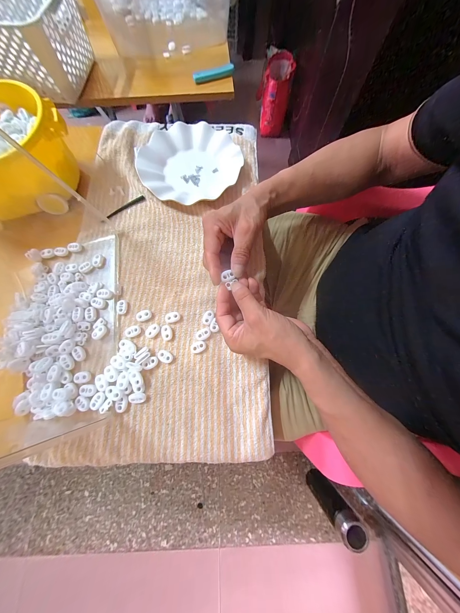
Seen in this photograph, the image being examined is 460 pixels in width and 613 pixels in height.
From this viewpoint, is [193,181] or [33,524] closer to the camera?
[193,181]

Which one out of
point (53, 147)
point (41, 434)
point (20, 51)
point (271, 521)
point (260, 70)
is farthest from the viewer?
point (260, 70)

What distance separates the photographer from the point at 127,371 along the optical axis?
26.9 cm

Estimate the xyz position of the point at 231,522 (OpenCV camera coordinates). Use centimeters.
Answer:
(0.5, 69.6, 63.2)

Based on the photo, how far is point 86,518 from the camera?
2.120 ft

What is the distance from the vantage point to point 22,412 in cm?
25.4

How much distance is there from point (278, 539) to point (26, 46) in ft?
4.32

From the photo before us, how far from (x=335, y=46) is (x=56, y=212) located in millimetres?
920

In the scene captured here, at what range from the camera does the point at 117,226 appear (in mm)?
339

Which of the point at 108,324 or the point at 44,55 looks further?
the point at 44,55

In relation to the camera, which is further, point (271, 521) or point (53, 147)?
point (271, 521)

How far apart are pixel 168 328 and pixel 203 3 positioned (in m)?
0.87

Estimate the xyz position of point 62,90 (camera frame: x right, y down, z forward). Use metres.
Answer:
(-0.343, -0.441, 0.401)

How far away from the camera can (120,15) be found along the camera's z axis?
1.638 feet

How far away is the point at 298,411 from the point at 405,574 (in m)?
0.75

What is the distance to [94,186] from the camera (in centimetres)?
35.7

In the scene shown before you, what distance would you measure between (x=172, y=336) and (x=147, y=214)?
0.23 m

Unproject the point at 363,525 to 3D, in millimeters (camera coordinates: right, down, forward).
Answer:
(309, 508, 455)

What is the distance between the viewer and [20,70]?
374 millimetres

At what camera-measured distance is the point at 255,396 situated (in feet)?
0.89

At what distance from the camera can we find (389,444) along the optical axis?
20.1cm

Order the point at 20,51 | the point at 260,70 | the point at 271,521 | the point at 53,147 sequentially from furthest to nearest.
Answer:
the point at 260,70
the point at 271,521
the point at 20,51
the point at 53,147

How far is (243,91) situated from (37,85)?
1335 mm
